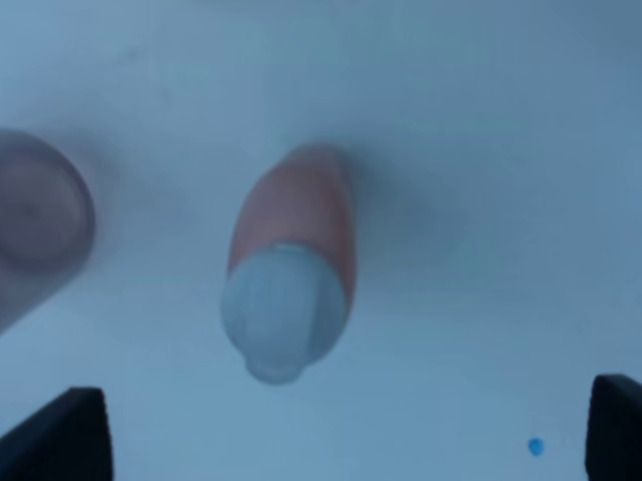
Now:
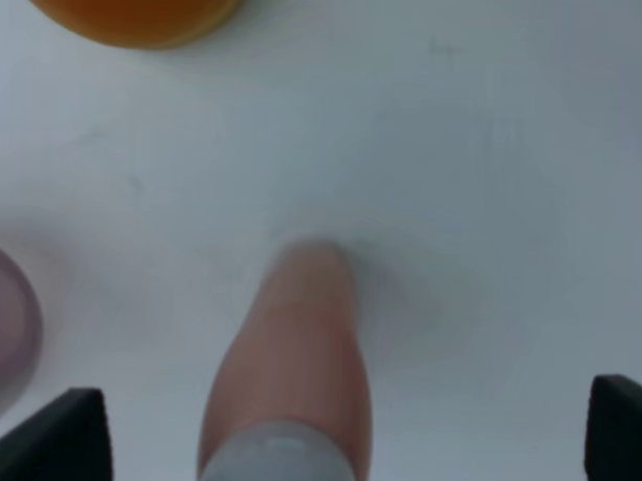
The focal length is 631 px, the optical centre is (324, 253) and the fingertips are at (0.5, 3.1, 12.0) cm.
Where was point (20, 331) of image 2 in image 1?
[77, 220]
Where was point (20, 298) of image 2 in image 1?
[76, 193]
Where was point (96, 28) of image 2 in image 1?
out of view
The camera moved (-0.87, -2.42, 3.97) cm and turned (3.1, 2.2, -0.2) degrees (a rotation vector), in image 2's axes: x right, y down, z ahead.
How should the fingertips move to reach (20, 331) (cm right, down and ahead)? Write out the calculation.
In image 1: (77, 220)
Lens distortion: small
Without the rotation = (77, 220) rotated by (-3.1, -2.2, 0.2) degrees = (49, 253)
Shift in y = 253 − 331 = -78 px
Pixels from centre = 253 − 253 = 0 px
Depth = (focal length × move down − pixels from centre × move ahead) ÷ shift = (631 × (-2.42) − 0 × 3.97) ÷ (-78) = (-1527.02 − 0) ÷ (-78) = -1527.02 ÷ (-78) = 19.6 cm
Right of the camera = (x − centre x) × depth ÷ focal length = (20 − 324) × 19.6 ÷ 631 = -9.4 cm
Down from the camera = (y − centre y) × depth ÷ focal length = (331 − 253) × 19.6 ÷ 631 = 2.4 cm
From the fingertips = (right, down, depth) − fingertips = (-9.4, 2.4, 19.6) − (0.5, 3.1, 12.0) = (-9.9, -0.7, 7.6) cm
Would closing now pinch that exact spot? no
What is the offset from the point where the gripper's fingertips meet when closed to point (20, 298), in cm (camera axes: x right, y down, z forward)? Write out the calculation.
In image 1: (76, 193)
Lens distortion: small
Without the rotation = (76, 193) rotated by (-3.1, -2.2, 0.2) degrees = (49, 226)
Shift in y = 226 − 298 = -72 px
Pixels from centre = 226 − 253 = -27 px
Depth = (focal length × move down − pixels from centre × move ahead) ÷ shift = (631 × (-2.42) − (-27) × 3.97) ÷ (-72) = (-1527.02 − (-107.19)) ÷ (-72) = -1419.83 ÷ (-72) = 19.7 cm
Right of the camera = (x − centre x) × depth ÷ focal length = (20 − 324) × 19.7 ÷ 631 = -9.5 cm
Down from the camera = (y − centre y) × depth ÷ focal length = (298 − 253) × 19.7 ÷ 631 = 1.4 cm
From the fingertips = (right, down, depth) − fingertips = (-9.5, 1.4, 19.7) − (0.5, 3.1, 12.0) = (-10.0, -1.7, 7.7) cm
Would closing now pinch that exact spot? no
